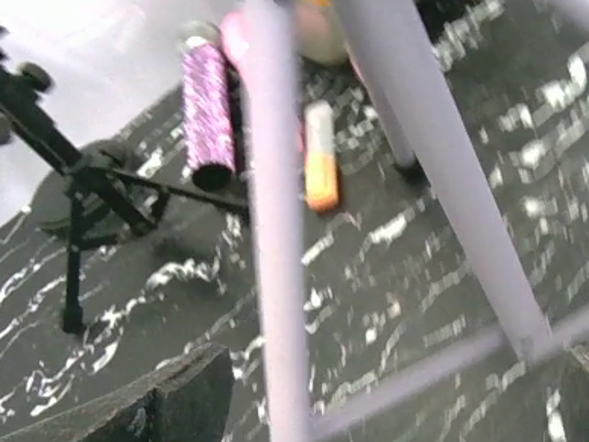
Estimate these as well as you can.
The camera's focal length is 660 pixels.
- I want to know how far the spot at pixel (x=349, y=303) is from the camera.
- 16.8 inches
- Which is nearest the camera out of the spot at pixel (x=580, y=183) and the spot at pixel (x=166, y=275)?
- the spot at pixel (x=580, y=183)
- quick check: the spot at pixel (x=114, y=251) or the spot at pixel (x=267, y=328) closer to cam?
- the spot at pixel (x=267, y=328)
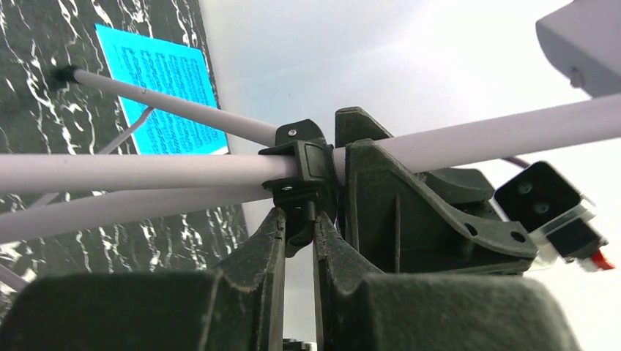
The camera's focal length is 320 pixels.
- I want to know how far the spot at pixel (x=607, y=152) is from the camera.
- 24.2 inches
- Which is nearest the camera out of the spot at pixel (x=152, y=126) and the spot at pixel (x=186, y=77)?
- the spot at pixel (x=152, y=126)
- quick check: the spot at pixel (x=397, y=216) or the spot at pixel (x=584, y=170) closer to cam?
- the spot at pixel (x=397, y=216)
